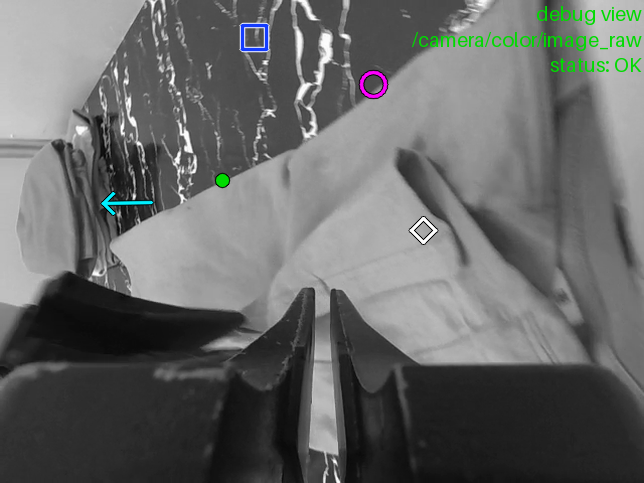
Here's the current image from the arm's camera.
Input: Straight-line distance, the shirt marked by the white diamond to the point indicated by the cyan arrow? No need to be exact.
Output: 0.59 m
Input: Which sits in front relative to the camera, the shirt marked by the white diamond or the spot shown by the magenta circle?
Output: the shirt marked by the white diamond
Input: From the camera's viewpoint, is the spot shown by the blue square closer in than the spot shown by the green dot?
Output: yes
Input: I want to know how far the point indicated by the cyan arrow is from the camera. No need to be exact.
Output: 0.62 m
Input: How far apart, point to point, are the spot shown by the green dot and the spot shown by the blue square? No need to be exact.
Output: 0.13 m
